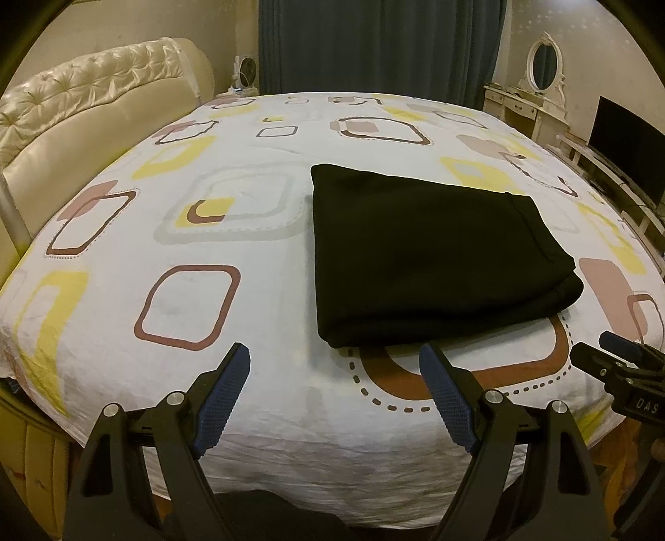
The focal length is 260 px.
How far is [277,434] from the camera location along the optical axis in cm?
14.9

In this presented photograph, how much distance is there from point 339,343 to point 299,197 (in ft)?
0.785

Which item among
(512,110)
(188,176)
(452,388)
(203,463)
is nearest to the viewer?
(452,388)

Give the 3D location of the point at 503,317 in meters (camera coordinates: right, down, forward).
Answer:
(0.143, 0.034, 0.181)

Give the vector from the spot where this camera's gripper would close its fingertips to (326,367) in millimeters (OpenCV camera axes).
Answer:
(-6, 32, 52)

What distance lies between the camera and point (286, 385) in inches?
6.79

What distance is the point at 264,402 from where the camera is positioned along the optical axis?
163mm

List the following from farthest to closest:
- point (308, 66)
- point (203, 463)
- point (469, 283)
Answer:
point (308, 66)
point (469, 283)
point (203, 463)

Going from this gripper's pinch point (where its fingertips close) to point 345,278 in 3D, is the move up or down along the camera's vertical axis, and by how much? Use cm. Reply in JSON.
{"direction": "up", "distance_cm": 3.5}

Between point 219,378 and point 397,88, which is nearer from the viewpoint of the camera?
point 219,378

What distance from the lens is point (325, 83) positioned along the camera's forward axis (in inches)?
86.14

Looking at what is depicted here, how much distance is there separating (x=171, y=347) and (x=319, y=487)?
0.167m

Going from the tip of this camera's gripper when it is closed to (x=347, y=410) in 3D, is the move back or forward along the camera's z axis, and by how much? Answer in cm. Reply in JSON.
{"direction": "forward", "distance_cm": 3.0}

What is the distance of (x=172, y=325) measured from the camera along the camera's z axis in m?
0.202

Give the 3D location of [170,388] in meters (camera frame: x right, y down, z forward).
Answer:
(-0.133, 0.089, 0.162)

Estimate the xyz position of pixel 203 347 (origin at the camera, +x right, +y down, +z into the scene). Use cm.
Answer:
(-11.1, 5.8, 18.9)

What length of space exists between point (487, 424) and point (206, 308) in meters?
0.230

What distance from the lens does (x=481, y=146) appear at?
595 mm

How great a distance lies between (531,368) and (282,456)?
0.732 feet

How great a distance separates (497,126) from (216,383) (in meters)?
1.482

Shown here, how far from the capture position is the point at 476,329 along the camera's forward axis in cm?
18.2

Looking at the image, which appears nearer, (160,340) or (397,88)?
(160,340)

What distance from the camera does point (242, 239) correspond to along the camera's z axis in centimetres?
28.2

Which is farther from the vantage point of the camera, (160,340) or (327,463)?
(160,340)

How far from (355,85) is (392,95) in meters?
1.426

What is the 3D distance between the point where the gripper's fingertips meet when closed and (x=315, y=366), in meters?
0.062

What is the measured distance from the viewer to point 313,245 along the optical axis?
0.272 meters
